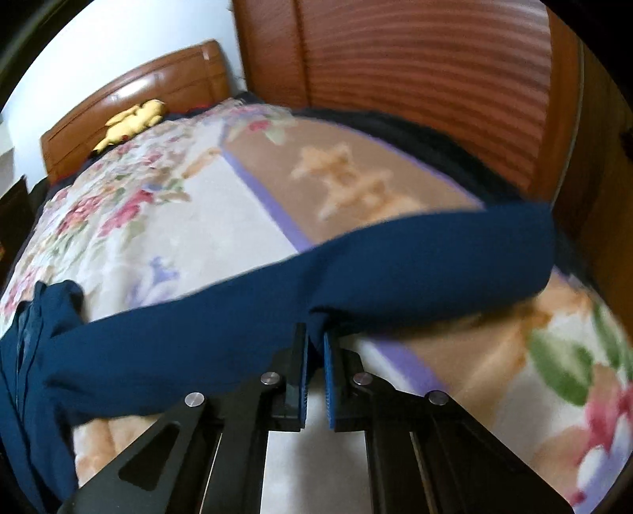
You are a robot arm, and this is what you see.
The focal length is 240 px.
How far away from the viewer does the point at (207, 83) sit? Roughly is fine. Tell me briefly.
About 102 centimeters.
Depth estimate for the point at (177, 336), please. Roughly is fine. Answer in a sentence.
The camera is 14 centimeters from the point at (177, 336).
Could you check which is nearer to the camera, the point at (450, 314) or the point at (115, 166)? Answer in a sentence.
The closer one is the point at (450, 314).
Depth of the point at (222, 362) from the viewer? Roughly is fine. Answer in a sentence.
That's 13 centimeters.
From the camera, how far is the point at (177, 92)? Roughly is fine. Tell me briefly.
Maybe 96 centimeters.
